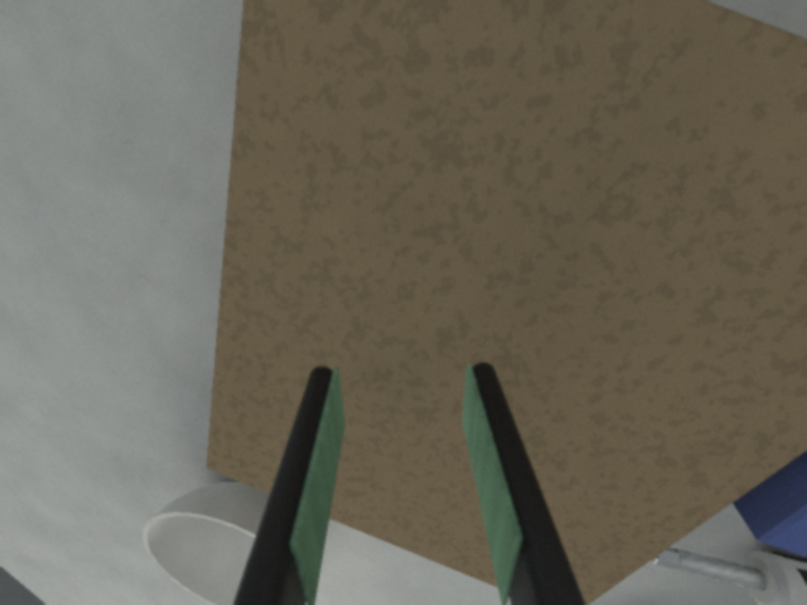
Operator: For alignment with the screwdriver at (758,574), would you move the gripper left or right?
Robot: right
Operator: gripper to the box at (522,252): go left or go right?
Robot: right
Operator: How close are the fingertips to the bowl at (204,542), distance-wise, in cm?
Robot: about 24.0 cm
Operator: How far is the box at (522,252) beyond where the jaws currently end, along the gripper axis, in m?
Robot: about 0.015 m
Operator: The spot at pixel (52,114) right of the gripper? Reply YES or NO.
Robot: NO
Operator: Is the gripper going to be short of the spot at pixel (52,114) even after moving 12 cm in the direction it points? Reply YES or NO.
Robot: NO
